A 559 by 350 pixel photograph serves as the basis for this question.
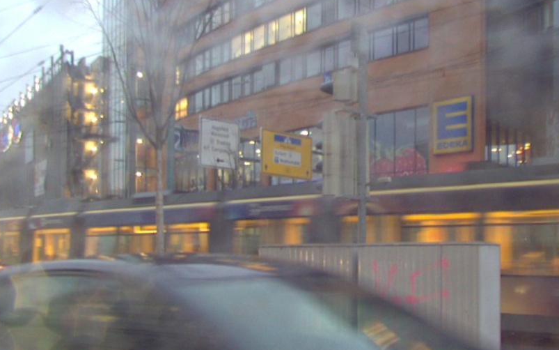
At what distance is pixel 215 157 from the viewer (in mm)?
30577

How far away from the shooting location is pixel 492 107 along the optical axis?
4246 centimetres

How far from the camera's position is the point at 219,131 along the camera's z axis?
30.9 meters

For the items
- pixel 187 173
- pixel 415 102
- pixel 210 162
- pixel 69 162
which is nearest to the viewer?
pixel 210 162

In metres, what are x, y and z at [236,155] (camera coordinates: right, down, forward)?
(-1.94, -0.81, 31.52)

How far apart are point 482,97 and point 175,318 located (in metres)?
37.8

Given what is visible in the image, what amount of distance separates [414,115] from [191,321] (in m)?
39.4

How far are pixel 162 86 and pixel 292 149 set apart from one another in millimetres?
26017

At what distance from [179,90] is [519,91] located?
118 ft

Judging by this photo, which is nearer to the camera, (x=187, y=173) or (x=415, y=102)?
(x=415, y=102)

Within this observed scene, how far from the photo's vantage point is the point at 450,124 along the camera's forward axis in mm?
40035

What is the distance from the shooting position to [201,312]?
410 cm

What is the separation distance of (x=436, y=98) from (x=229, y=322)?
38488 millimetres

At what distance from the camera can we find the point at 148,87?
8.20 meters

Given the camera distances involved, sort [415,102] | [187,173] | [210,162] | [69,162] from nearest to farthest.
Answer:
[210,162], [415,102], [187,173], [69,162]

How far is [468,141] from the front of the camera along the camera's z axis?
3920cm

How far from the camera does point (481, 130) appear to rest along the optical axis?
129 ft

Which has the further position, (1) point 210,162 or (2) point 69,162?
(2) point 69,162

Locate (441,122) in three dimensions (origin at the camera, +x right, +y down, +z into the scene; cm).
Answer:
(934, -288, 4054)

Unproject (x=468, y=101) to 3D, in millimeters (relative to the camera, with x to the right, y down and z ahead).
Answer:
(10587, -3943, 39428)

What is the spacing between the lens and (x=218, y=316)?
13.6 feet

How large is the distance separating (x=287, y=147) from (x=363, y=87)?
24.8m
